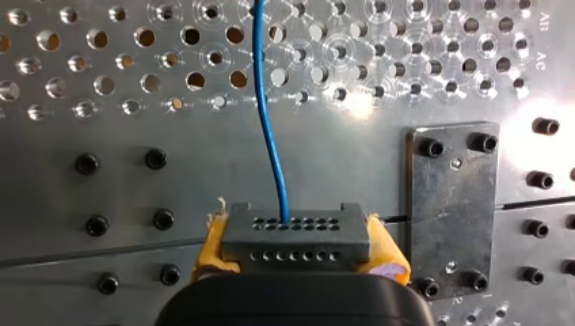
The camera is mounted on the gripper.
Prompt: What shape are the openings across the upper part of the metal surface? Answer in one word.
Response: Round

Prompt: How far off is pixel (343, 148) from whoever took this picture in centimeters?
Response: ~21.2 centimetres

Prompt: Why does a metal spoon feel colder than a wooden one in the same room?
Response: Metal conducts heat away from your hand faster than wood does.

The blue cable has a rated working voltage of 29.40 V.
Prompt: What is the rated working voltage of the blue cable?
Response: The blue cable's rated working voltage is 29.40 V.

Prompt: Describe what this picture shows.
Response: A black gripper part with worn yellow-orange fingers is in front of a grey metal surface with many holes and dark bolts, and a blue cable runs down to it.

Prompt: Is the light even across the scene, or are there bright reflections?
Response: There are bright reflections, most strongly on the right side.

